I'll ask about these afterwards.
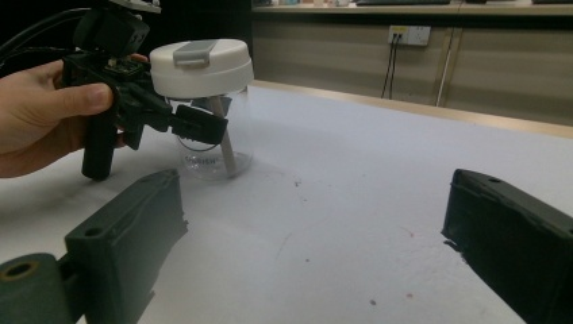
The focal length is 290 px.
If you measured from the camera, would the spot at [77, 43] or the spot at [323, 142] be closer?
The spot at [77, 43]

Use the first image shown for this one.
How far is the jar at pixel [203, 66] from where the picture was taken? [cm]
About 21.2 centimetres

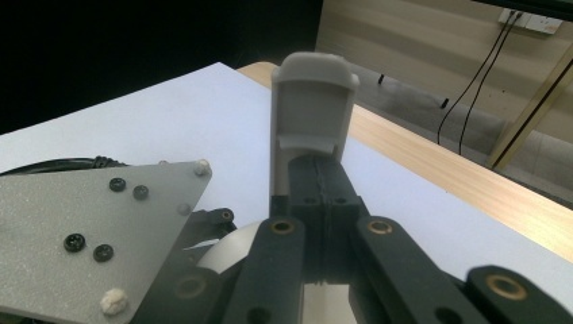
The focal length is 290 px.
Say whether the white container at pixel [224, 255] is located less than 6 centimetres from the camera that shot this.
No

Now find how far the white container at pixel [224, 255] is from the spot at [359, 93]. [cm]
About 182.4 centimetres

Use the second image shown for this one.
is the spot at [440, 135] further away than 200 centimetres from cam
No

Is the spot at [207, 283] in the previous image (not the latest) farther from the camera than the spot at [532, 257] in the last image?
No

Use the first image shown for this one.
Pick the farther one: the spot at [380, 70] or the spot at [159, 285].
The spot at [380, 70]

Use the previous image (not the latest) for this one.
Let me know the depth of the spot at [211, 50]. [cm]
About 22.0 centimetres

